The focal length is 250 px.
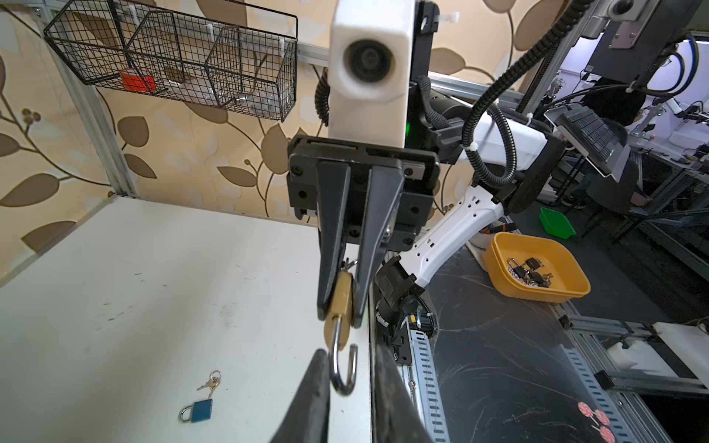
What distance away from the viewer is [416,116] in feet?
0.775

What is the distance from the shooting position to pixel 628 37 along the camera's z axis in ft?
1.533

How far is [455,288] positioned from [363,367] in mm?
321

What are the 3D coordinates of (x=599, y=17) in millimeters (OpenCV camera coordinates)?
(467, -363, 470)

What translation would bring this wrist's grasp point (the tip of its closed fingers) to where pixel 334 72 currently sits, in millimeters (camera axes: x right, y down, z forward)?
(-9, -115, 20)

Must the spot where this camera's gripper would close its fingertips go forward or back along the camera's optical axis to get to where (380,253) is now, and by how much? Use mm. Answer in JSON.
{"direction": "forward", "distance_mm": 57}

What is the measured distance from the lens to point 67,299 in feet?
1.526

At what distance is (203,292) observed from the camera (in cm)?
52.5

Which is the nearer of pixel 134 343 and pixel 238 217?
pixel 134 343

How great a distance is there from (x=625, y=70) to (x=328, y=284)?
67.3 centimetres

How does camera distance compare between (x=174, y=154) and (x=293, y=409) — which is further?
(x=174, y=154)

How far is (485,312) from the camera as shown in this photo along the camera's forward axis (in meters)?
0.611

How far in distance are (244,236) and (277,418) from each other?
405 millimetres

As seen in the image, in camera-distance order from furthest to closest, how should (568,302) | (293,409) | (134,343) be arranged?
(568,302) > (134,343) > (293,409)

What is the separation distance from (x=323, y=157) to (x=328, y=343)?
0.316ft

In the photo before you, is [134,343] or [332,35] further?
[134,343]

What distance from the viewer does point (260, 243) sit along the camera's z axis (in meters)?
0.651

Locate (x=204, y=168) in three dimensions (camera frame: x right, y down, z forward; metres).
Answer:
(-0.432, -0.144, 0.712)

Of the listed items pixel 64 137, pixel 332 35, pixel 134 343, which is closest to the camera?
pixel 332 35

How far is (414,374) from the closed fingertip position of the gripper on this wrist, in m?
0.459

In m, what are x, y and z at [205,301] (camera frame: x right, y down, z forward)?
(-0.308, 0.154, 0.511)

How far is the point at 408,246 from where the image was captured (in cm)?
18.8

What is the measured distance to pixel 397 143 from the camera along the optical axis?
169mm

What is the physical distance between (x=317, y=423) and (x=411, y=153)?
0.143m

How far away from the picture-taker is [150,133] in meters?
0.656

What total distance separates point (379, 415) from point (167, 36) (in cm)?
70.4

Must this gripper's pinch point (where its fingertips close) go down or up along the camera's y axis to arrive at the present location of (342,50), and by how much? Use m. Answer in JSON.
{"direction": "up", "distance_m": 0.119}
